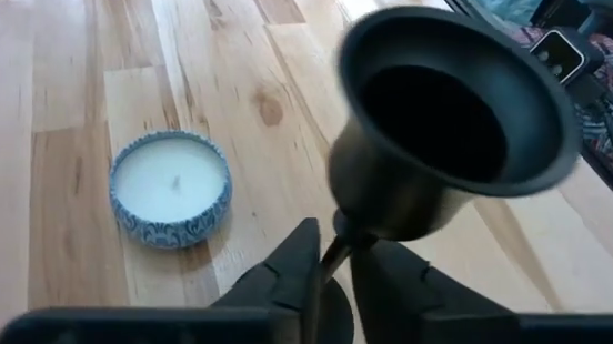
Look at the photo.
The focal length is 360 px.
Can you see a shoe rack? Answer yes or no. No.
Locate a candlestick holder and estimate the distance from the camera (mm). <444, 132>, 79 millimeters
